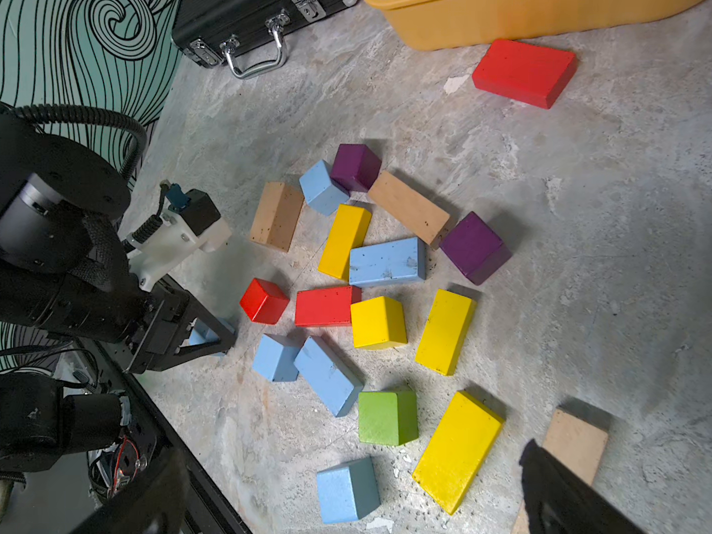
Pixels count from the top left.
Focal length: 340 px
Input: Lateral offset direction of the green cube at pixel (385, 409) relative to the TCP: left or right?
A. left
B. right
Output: B. right
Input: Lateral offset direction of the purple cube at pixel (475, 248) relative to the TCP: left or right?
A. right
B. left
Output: A. right
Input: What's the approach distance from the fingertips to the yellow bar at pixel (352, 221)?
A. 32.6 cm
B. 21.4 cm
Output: B. 21.4 cm
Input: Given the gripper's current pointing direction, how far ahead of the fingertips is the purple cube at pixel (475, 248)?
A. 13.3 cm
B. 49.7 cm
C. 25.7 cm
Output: A. 13.3 cm
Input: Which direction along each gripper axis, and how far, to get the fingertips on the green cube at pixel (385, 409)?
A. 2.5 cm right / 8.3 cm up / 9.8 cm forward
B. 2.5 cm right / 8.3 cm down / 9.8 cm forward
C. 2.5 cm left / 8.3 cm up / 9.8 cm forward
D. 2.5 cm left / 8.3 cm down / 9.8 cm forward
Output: B. 2.5 cm right / 8.3 cm down / 9.8 cm forward
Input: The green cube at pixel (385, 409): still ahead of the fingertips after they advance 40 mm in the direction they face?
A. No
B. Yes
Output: B. Yes
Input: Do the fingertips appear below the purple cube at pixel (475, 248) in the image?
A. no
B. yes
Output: B. yes
